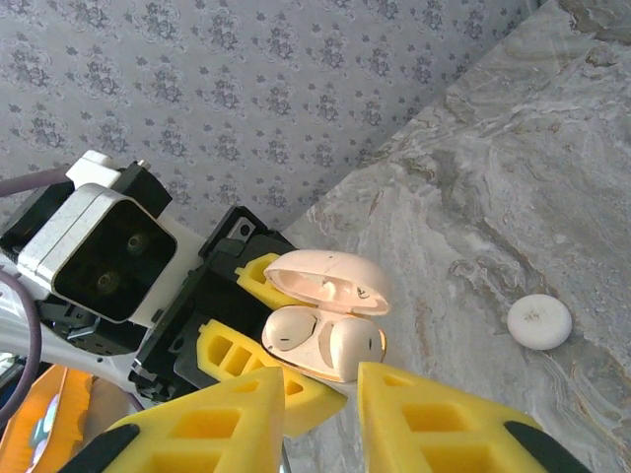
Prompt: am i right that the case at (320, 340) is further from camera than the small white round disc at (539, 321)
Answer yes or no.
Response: no

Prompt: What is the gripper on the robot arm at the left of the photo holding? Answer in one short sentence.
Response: It is holding an open earbud case with earbuds inside.

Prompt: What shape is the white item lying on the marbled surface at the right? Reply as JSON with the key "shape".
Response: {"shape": "round"}

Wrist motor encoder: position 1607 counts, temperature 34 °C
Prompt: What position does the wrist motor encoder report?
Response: 1607 counts

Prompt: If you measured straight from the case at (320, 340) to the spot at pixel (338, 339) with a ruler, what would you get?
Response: Looks like 0.011 m.

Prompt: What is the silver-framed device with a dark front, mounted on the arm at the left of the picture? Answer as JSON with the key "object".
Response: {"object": "camera"}

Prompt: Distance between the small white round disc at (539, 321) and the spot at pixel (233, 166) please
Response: About 0.517 m, straight-line.

